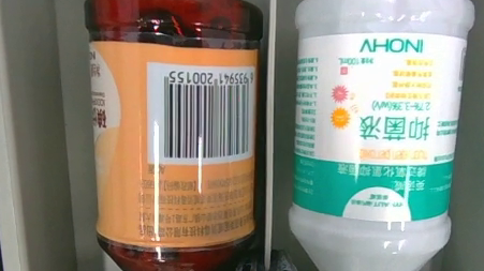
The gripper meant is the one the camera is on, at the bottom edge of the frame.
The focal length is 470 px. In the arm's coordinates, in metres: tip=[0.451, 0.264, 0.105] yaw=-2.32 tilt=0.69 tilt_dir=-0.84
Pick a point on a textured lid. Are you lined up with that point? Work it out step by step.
Textured lid: pixel (396, 1)
Spot straight below the gripper: (256, 202)
Offset right in the picture ≈ 0.027 m
Offset up in the picture ≈ 0.070 m
Picture right, in the arm's axes = (cos(yaw), sin(yaw)) = (cos(-2.32), sin(-2.32)) = (-0.681, -0.732)
Picture up, in the arm's axes = (-sin(yaw), cos(yaw)) = (0.732, -0.681)
Move = offset right × picture right + offset up × picture up = 0.027 × (-0.681, -0.732) + 0.070 × (0.732, -0.681) = (0.033, -0.067) m
Goal = tip + move = (0.451, 0.264) + (0.033, -0.067) = (0.484, 0.197) m
Length of the move = √(0.033² + (-0.067)²) = 0.075 m
Lined up (within 0.02 m)? 0.075 ≥ 0.02, so no
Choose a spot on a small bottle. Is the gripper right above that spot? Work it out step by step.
Small bottle: pixel (383, 32)
Spot straight below the gripper: (256, 202)
Offset right in the picture ≈ 0.025 m
Offset up in the picture ≈ 0.064 m
Picture right, in the arm's axes = (cos(yaw), sin(yaw)) = (cos(-2.32), sin(-2.32)) = (-0.681, -0.732)
Picture up, in the arm's axes = (-sin(yaw), cos(yaw)) = (0.732, -0.681)
Move = offset right × picture right + offset up × picture up = 0.025 × (-0.681, -0.732) + 0.064 × (0.732, -0.681) = (0.030, -0.062) m
Goal = tip + move = (0.451, 0.264) + (0.030, -0.062) = (0.481, 0.202) m
Length of the move = √(0.030² + (-0.062)²) = 0.069 m
Lined up (within 0.02 m)? 0.069 ≥ 0.02, so no
